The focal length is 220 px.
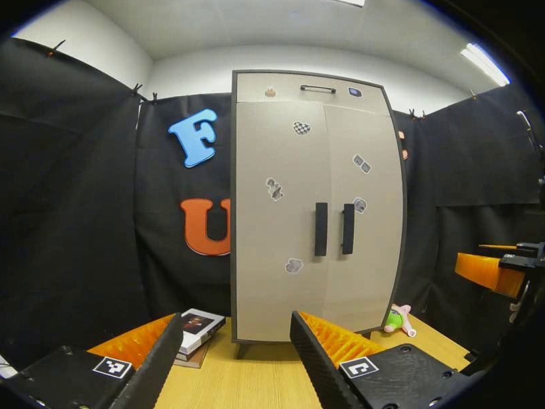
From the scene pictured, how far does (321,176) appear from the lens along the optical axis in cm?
52.0

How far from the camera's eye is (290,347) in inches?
26.74

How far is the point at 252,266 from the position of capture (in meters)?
0.51

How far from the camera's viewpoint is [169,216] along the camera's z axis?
3.045ft

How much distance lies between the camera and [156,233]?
2.982 feet

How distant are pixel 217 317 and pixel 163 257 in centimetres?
41.7

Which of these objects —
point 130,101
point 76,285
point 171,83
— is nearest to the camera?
point 76,285

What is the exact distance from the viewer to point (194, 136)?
39.14 inches

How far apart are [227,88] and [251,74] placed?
0.66 m

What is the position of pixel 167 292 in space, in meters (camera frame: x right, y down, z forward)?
(-0.518, 0.495, 0.901)

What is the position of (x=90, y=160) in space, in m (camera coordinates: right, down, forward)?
(-0.706, -0.225, 0.620)

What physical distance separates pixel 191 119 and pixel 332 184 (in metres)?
0.86

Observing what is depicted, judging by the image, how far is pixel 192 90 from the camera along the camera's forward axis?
3.566 ft

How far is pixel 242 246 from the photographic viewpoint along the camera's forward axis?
511 mm

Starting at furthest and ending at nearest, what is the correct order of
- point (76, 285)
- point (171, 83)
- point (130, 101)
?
point (171, 83)
point (130, 101)
point (76, 285)

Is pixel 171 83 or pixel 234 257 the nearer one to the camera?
pixel 234 257

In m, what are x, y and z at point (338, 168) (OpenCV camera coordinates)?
(0.169, -0.104, 0.525)

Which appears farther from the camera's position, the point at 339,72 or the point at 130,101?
the point at 339,72

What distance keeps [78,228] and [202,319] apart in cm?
64.4

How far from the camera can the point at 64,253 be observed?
1.559 feet

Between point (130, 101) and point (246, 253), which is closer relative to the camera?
point (246, 253)

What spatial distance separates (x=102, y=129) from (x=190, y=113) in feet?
1.55

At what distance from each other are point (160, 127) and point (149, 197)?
1.432ft
